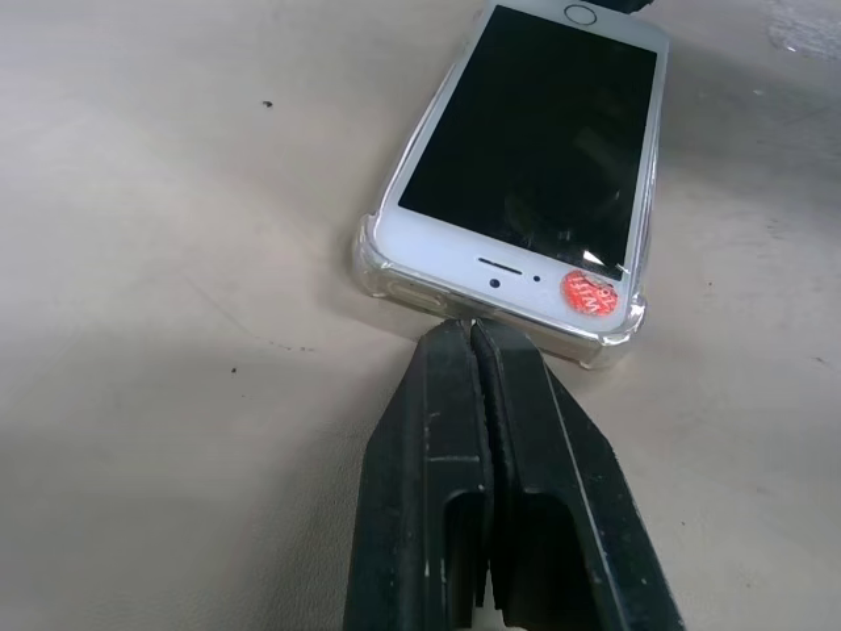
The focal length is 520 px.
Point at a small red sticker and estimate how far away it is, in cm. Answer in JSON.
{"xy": [591, 293], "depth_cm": 10.8}
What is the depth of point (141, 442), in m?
0.090
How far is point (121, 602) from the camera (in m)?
0.077
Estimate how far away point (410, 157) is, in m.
0.121
